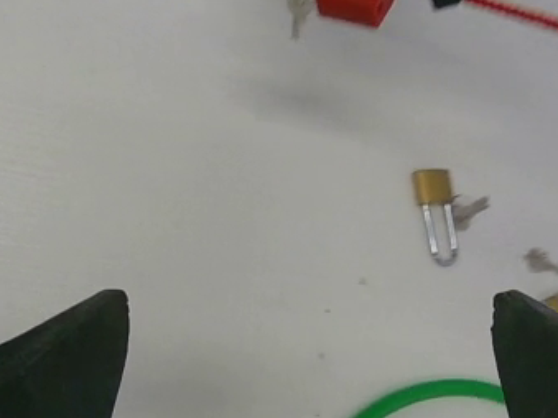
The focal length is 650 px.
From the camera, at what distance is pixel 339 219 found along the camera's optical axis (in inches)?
17.78

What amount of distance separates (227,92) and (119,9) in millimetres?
88

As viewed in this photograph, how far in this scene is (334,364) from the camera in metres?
0.419

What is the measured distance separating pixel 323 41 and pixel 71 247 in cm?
24.1

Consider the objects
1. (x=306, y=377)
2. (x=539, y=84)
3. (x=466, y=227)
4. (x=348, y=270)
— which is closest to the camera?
(x=306, y=377)

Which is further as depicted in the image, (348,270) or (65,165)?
(348,270)

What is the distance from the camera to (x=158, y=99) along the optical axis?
42.1cm

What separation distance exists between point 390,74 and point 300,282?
0.623ft

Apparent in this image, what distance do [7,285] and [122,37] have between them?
0.174 meters

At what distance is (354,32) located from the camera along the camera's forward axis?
0.504m

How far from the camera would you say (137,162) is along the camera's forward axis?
0.404 meters

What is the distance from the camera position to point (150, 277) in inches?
15.25

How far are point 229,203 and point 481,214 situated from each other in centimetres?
21.1

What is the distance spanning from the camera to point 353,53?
498 millimetres

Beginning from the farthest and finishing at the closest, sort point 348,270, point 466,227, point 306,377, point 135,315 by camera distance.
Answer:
point 466,227 > point 348,270 > point 306,377 > point 135,315

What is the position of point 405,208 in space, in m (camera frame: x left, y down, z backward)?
(-0.095, 0.000, -0.478)

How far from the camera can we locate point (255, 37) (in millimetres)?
465

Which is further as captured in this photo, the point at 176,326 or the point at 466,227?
the point at 466,227

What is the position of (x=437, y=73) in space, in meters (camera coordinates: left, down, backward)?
(-0.131, -0.112, -0.529)

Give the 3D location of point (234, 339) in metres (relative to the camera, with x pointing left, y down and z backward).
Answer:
(0.027, 0.081, -0.397)

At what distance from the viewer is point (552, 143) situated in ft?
1.849

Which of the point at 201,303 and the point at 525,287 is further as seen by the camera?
the point at 525,287

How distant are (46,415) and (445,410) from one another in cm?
38.7
